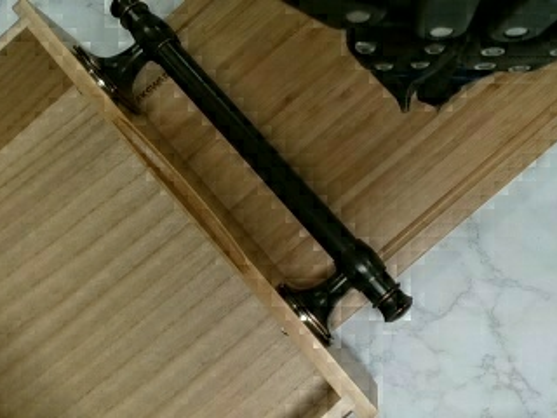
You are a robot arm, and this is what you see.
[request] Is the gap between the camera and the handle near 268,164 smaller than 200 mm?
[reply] no
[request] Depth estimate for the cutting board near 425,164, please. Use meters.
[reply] 0.425 m.
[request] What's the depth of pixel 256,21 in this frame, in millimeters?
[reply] The depth is 461 mm.
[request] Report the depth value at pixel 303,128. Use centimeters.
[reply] I'd estimate 44.5 cm.
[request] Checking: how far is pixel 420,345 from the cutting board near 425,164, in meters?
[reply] Close to 0.145 m.
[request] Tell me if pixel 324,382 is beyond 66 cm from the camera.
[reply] no
